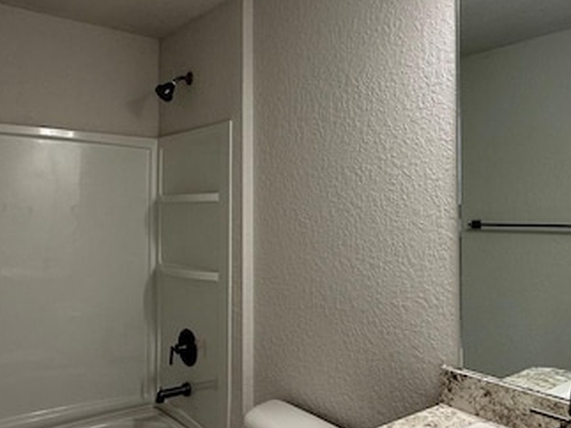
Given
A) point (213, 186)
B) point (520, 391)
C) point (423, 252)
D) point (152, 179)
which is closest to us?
point (520, 391)

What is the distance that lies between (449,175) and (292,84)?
2.55 feet

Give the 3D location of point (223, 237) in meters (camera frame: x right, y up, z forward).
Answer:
(-0.28, -0.10, 2.15)

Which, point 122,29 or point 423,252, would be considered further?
point 122,29

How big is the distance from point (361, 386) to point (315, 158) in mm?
796

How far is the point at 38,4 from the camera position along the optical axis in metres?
2.19

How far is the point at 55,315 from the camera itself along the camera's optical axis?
7.66 ft

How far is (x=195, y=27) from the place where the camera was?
2.38m

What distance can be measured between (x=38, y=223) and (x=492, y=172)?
198 cm

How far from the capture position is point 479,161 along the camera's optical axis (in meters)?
1.36

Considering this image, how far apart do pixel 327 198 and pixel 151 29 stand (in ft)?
4.79

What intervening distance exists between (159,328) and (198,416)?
537 millimetres

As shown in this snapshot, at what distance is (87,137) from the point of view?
2.40m

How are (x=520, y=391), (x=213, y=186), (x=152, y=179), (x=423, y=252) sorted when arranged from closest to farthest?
(x=520, y=391)
(x=423, y=252)
(x=213, y=186)
(x=152, y=179)

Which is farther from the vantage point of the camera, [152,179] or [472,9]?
[152,179]

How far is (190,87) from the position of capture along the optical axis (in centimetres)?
241

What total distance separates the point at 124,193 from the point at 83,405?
106 cm

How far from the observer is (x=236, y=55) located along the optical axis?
211cm

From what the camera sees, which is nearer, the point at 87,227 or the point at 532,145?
the point at 532,145

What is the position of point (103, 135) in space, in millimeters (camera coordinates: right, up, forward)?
(-934, 408, 2455)

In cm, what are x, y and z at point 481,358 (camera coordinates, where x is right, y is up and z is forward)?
(52, -38, 133)

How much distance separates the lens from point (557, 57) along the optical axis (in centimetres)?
126

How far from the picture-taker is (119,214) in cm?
253
